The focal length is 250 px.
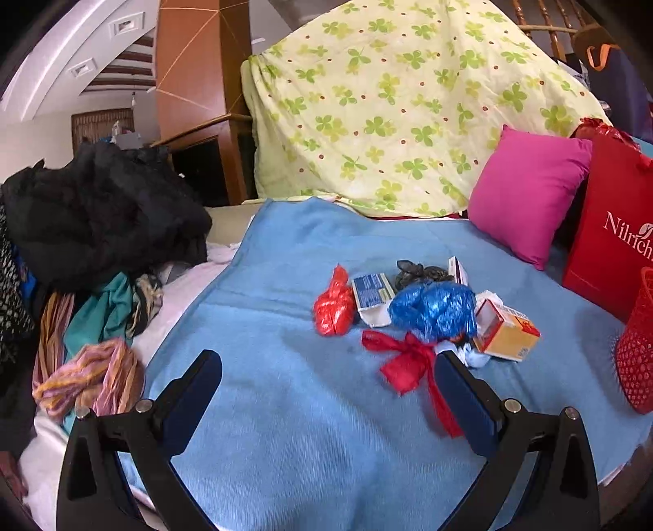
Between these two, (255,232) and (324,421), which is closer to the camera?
(324,421)

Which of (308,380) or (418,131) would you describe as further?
(418,131)

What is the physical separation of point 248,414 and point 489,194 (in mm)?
733

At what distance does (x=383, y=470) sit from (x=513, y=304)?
0.34 m

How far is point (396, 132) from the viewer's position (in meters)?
0.88

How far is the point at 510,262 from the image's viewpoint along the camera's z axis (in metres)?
0.45

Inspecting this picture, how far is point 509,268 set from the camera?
42.7cm

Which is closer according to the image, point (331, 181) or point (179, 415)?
point (179, 415)

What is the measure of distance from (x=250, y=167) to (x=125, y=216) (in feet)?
2.31

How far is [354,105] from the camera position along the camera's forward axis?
85.2cm

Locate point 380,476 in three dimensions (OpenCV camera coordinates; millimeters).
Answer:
(49, 176, 171)

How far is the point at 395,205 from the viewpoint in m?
0.85

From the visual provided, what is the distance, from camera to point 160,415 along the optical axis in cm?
5.7

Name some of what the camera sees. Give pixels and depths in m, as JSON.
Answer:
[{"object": "orange carton", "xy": [506, 331], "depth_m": 0.220}, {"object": "red knotted bag", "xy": [334, 308], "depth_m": 0.345}, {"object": "black bag", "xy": [420, 272], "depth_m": 0.352}, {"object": "pink pillow", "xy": [526, 196], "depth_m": 0.421}, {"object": "blue bag", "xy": [434, 310], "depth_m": 0.250}, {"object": "clover-print cover", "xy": [400, 114], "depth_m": 0.842}]

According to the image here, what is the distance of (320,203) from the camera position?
712 millimetres

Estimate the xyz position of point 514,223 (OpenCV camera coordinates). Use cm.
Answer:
(45.2, -13.6, 46.4)

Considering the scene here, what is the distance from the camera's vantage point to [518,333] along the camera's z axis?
21.8 centimetres

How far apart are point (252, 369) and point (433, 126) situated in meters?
1.07
